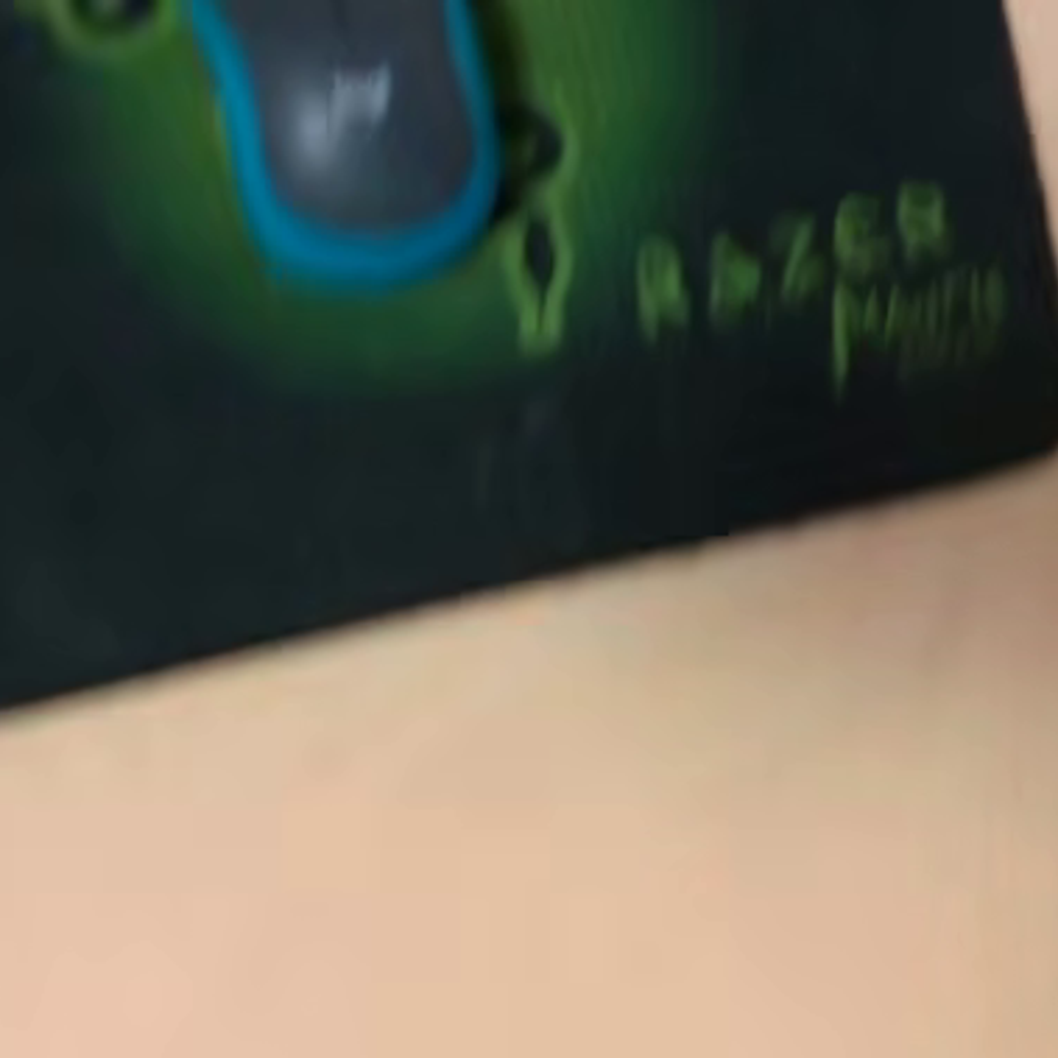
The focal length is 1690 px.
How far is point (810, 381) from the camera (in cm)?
38.7
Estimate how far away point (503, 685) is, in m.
0.386
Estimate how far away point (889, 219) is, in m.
0.388
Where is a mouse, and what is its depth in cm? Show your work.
Pixel: (361, 138)
Opposite edges: (227, 143), (498, 143)
Span in pixels = 498 − 227 = 271 px
Actual span ≈ 5.9 cm
Distance from the camera = focal length × actual span ÷ span in pixels = 1690 × 5.9 ÷ 271 = 36.8 cm
